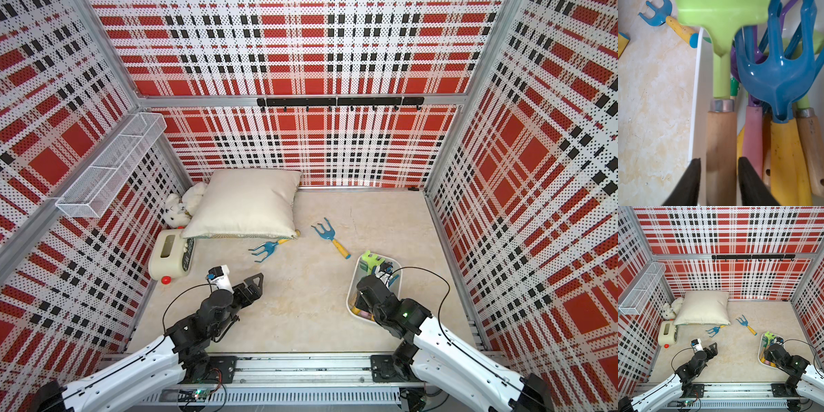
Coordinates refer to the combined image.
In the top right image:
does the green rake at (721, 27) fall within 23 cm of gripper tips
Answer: Yes.
